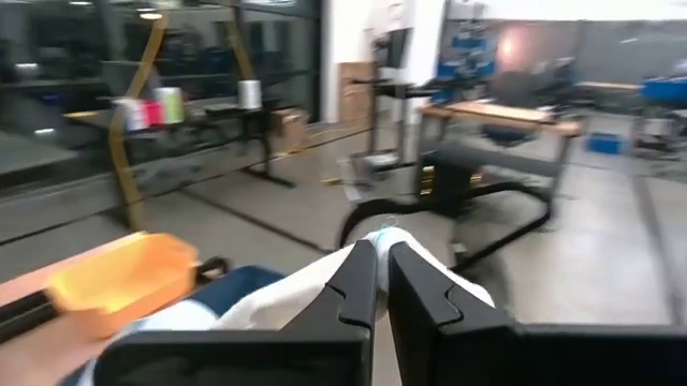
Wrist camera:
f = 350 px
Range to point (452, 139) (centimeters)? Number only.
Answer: 348.1
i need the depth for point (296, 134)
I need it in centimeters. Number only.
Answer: 439.6
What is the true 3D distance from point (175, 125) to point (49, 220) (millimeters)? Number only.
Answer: 1156
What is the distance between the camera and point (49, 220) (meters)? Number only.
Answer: 2.524
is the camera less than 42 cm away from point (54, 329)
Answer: No.
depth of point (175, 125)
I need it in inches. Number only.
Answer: 99.9
